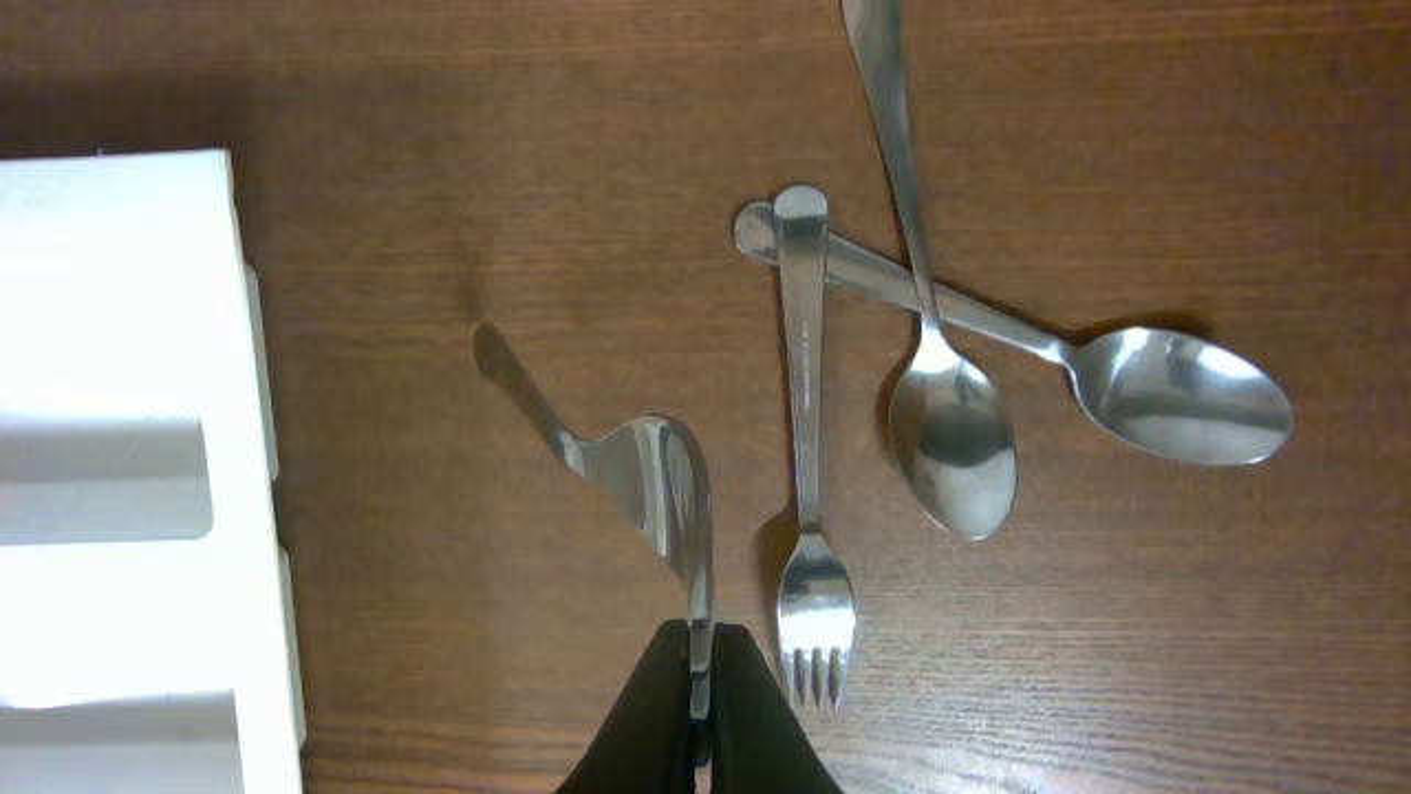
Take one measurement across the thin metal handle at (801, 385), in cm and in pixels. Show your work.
Actual span ≈ 12.1 cm
Opposite edges: (801, 186), (801, 532)
Span in the image = 532 - 186 = 346 px
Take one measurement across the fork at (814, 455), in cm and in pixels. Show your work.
Actual span ≈ 18.5 cm
Opposite edges: (812, 188), (817, 704)
Span in the image = sqrt((817 - 812)^2 + (704 - 188)^2) = 516 px
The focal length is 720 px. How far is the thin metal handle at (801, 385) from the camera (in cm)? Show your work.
Depth = focal length * actual span / span in the image = 720 * 12.1 / 346 = 25.2 cm
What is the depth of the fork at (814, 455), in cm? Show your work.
Depth = focal length * actual span / span in the image = 720 * 18.5 / 516 = 25.8 cm
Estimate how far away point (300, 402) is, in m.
0.260
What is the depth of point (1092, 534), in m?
0.256
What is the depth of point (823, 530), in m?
0.259
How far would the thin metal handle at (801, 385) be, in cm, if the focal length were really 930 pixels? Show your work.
Depth = focal length * actual span / span in the image = 930 * 12.1 / 346 = 32.5 cm
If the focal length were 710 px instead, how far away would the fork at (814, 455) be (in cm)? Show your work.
Depth = focal length * actual span / span in the image = 710 * 18.5 / 516 = 25.5 cm
